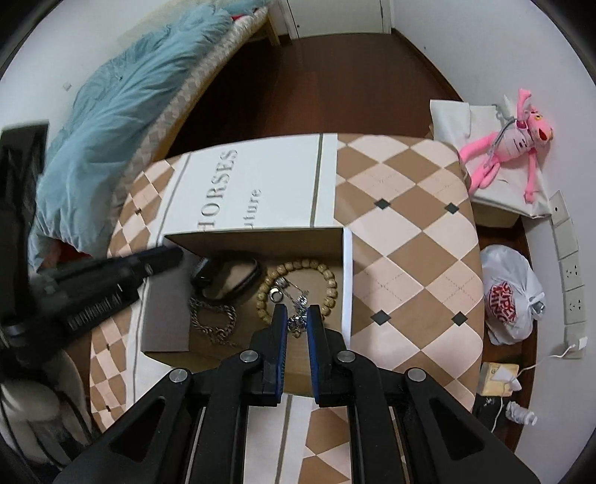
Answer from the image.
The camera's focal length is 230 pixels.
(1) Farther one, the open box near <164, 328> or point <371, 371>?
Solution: the open box near <164, 328>
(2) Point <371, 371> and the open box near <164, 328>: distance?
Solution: ~20.7 cm
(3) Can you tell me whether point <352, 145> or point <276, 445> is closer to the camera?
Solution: point <276, 445>
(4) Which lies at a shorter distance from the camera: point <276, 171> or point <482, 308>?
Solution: point <482, 308>
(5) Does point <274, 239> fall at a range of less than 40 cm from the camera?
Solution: yes
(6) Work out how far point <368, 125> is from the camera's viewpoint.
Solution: ~86.1 cm
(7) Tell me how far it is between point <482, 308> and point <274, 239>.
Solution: ~21.8 cm
